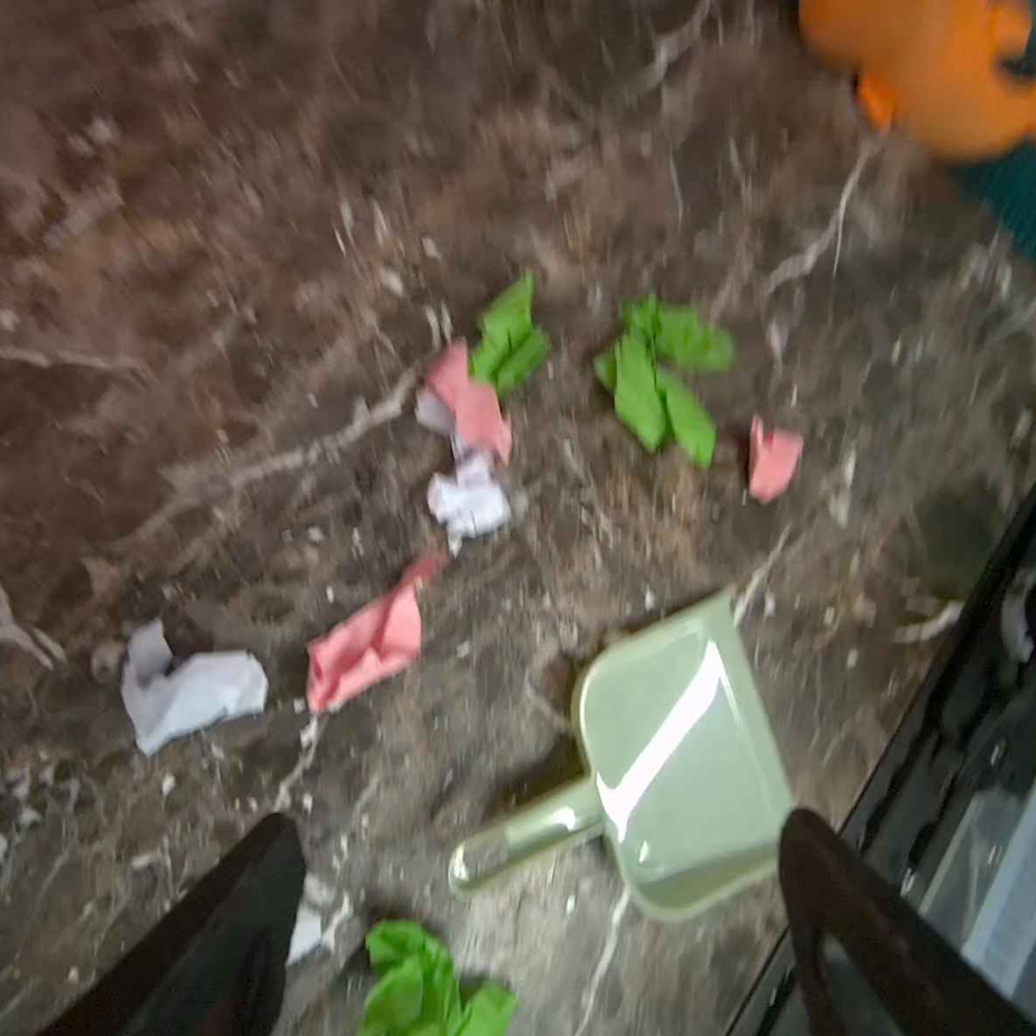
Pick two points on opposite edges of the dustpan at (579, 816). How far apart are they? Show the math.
Physical span: about 18.6 cm
Edge pixels: (448, 882), (768, 722)
Span in the image = sqrt((768 - 448)^2 + (882 - 722)^2) = 358 px
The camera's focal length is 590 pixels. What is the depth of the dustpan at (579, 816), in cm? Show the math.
Depth = focal length * physical span / span in the image = 590 * 18.6 / 358 = 30.7 cm
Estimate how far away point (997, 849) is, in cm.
34.2
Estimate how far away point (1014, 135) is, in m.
0.448
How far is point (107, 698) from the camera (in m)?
0.261
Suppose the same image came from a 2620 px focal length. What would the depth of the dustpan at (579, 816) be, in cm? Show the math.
Depth = focal length * physical span / span in the image = 2620 * 18.6 / 358 = 136.1 cm
